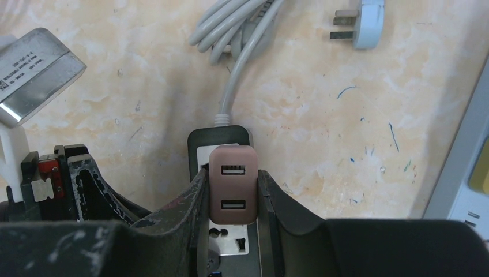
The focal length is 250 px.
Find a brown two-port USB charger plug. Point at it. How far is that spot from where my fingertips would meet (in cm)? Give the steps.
Where the fingertips would meet: at (237, 174), depth: about 14.9 cm
Brown two-port USB charger plug: at (233, 199), depth: about 12.7 cm
Ahead = object depth - fingertip depth = 12.7 - 14.9 = -2.2 cm
Right of the fingertips: about -0.2 cm
Down from the fingertips: about 1.0 cm
Straight-line distance = sqrt(ahead^2 + right^2 + down^2) = sqrt((-2.2)^2 + (-0.2)^2 + 1.0^2) = 2.4 cm
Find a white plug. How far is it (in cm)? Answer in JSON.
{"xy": [360, 23], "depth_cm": 18.7}
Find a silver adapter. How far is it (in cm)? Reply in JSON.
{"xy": [35, 69], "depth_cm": 10.8}
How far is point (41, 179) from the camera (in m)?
0.110
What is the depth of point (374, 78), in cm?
21.0
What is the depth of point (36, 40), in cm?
11.1
